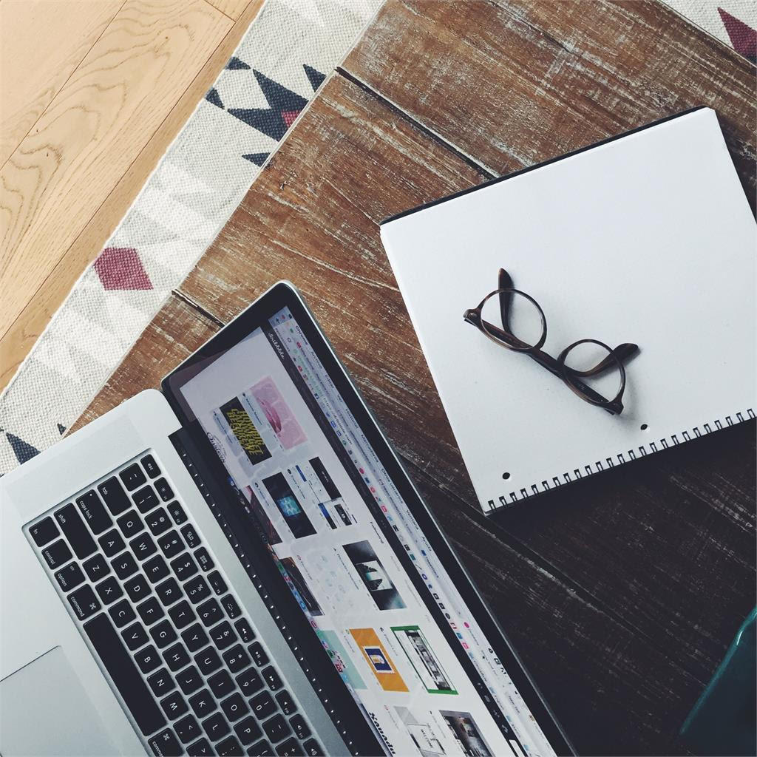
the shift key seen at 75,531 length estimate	4.1 centimeters
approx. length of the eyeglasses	12.6 centimeters
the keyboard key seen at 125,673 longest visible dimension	9.6 centimeters
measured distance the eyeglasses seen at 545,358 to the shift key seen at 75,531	37.8 centimeters
